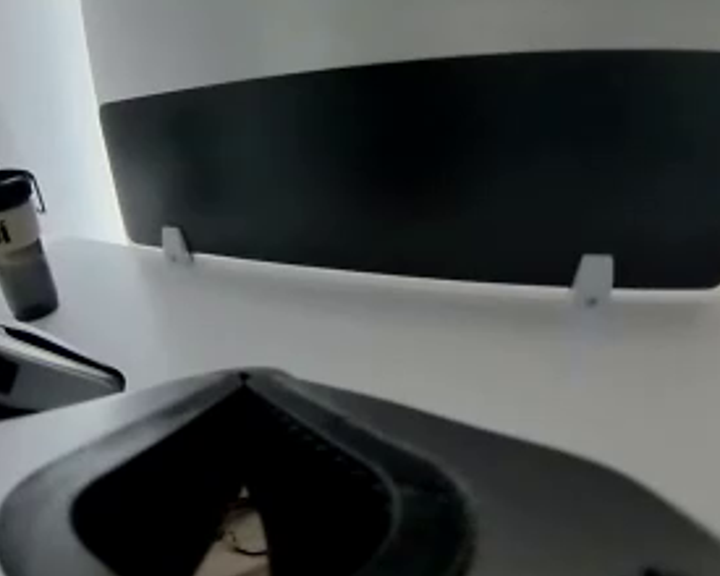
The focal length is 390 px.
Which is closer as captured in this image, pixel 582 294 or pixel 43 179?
pixel 582 294

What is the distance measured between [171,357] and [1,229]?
9.91 inches

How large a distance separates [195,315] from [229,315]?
0.042m

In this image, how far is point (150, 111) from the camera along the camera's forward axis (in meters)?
0.424

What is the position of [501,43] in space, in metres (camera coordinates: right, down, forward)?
(0.198, -0.296, 0.451)

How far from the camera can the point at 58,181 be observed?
60.2 cm

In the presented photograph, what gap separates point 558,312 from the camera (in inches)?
16.87

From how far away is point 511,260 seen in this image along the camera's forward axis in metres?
0.428

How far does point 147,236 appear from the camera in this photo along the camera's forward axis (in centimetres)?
54.4

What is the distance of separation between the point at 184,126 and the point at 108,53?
36.3cm

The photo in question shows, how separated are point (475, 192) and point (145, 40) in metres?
0.598

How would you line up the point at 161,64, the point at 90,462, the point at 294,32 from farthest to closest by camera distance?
the point at 161,64, the point at 294,32, the point at 90,462

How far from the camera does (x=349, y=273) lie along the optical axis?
506mm

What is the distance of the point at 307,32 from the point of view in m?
0.483

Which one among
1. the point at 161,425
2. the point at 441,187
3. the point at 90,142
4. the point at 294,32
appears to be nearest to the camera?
the point at 161,425

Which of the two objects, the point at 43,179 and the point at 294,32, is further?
the point at 43,179

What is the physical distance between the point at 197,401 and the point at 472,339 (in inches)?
13.47

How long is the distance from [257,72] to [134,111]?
20.3 centimetres

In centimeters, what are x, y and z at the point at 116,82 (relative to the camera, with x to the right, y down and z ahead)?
(-45.0, -37.6, 57.8)

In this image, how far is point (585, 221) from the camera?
0.387m

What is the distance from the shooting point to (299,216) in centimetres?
45.8

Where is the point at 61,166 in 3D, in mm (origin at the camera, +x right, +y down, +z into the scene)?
(-572, -213, 598)

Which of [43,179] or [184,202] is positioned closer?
[184,202]
